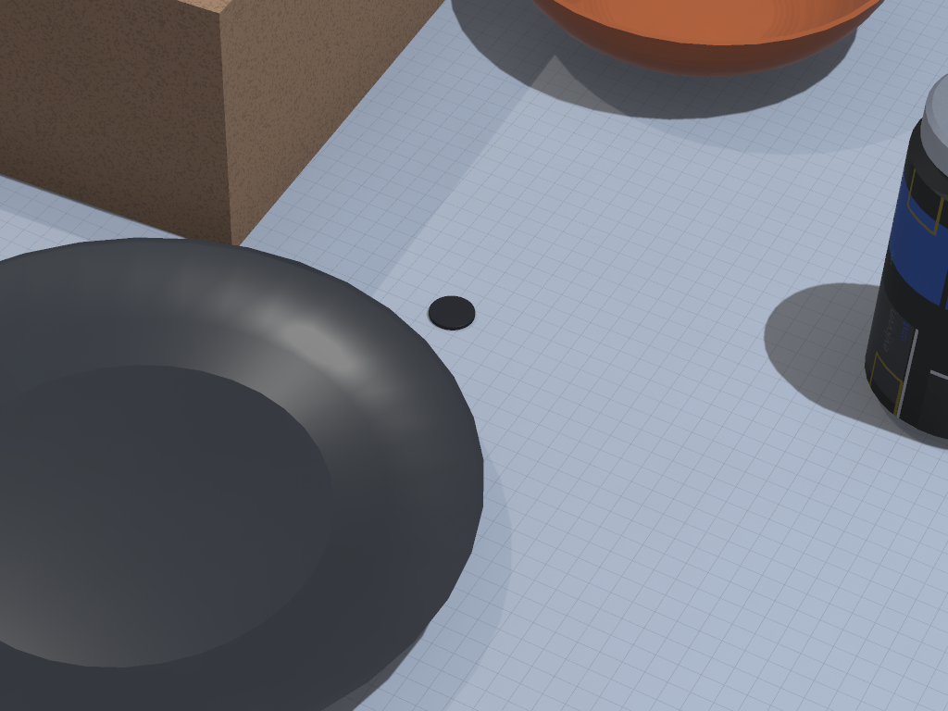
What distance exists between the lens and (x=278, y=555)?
83.3 centimetres

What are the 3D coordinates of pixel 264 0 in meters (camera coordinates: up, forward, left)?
(0.138, 0.905, 0.081)

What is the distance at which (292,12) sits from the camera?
3.059 ft

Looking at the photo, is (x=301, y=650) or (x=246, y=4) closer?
(x=301, y=650)

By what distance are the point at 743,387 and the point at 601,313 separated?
0.222 ft

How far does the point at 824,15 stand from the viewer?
1.069m

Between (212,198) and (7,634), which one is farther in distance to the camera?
(212,198)

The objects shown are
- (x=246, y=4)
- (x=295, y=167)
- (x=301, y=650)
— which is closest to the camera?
(x=301, y=650)

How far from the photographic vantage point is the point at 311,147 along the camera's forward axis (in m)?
0.996

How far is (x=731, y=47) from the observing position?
98.7 cm

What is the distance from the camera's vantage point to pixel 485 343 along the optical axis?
92.1 cm

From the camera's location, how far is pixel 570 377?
90.9 cm

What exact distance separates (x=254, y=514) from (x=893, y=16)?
426 mm

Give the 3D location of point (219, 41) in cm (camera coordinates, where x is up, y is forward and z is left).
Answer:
(11.9, 88.1, 9.6)

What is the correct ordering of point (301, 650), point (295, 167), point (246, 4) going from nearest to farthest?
point (301, 650) < point (246, 4) < point (295, 167)

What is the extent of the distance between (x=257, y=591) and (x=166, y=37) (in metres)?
0.220

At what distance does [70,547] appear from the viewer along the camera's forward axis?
2.733ft

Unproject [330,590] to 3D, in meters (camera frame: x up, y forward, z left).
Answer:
(-0.082, 0.818, 0.050)

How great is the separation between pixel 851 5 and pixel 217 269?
331 millimetres

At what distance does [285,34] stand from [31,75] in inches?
4.11

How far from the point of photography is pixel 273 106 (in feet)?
3.102

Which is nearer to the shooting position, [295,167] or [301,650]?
[301,650]

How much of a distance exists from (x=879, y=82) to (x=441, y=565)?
14.41 inches
